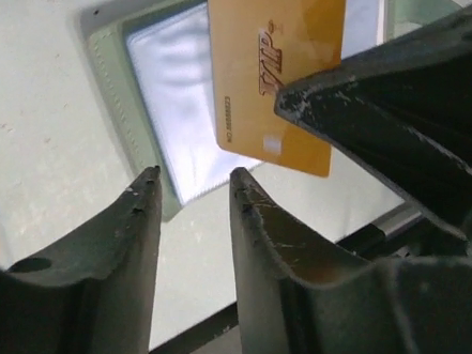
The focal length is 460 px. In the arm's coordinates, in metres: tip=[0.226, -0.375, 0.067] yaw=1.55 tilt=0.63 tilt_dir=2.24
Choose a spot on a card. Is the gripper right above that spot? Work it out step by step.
Card: at (276, 13)
Going straight down, the gripper lands at: (125, 106)
Gap right in the picture ≈ 0.049 m
Gap up in the picture ≈ 0.042 m
Picture right, in the arm's axes = (cos(yaw), sin(yaw)) = (cos(1.55), sin(1.55)) = (0.021, 1.000)
Picture up, in the arm's axes = (-sin(yaw), cos(yaw)) = (-1.000, 0.021)
Move = gap right * picture right + gap up * picture up = 0.049 * (0.021, 1.000) + 0.042 * (-1.000, 0.021) = (-0.041, 0.050) m
Goal = tip + move = (0.226, -0.375) + (-0.041, 0.050) = (0.185, -0.325) m
Length of the move = sqrt((-0.041)^2 + 0.050^2) = 0.065 m
Lined up (within 0.02 m)? 0.065 >= 0.02, so no
